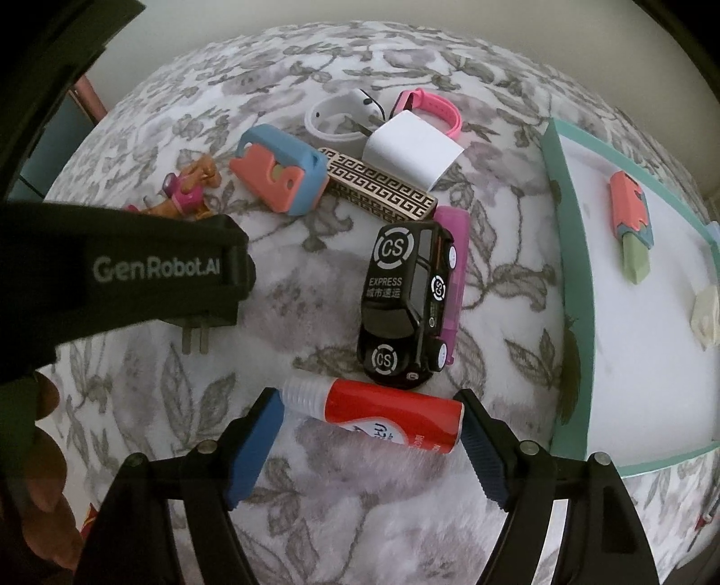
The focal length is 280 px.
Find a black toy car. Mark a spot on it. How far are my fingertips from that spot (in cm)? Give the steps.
Where the fingertips would meet: pixel (367, 393), depth ~ 12.9 cm
Black toy car: pixel (405, 306), depth ~ 9.7 cm
Ahead = object depth - fingertip depth = 9.7 - 12.9 = -3.2 cm
Right of the fingertips ~ 1.3 cm
Down from the fingertips ~ -4.0 cm
Total distance = sqrt(ahead**2 + right**2 + down**2) = sqrt((-3.2)**2 + 1.3**2 + (-4.0)**2) = 5.3 cm
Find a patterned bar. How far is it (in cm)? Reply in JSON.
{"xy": [382, 190], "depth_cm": 13.1}
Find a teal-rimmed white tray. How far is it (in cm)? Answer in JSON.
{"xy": [568, 279], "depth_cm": 12.0}
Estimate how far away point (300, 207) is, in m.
0.135
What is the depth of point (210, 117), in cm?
19.0
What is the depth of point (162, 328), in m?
0.133
